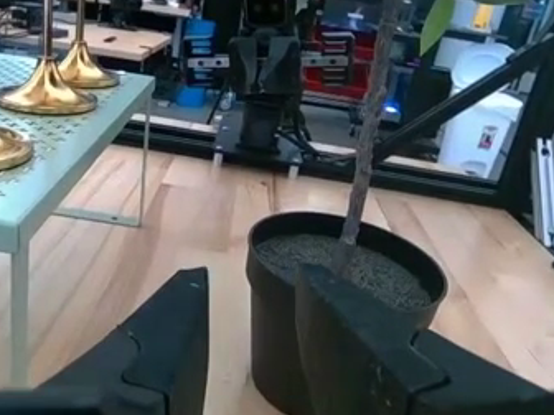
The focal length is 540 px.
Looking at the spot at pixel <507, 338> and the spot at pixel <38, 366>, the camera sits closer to the spot at pixel <38, 366>.
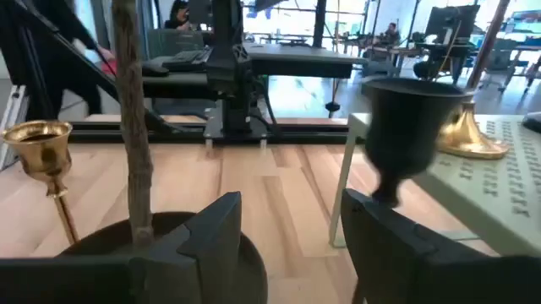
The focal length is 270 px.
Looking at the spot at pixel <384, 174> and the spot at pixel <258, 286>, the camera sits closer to the spot at pixel <384, 174>.
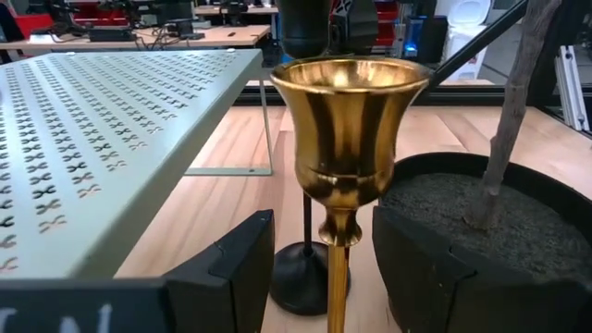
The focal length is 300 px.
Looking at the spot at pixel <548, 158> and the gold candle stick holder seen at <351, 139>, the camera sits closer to the gold candle stick holder seen at <351, 139>.
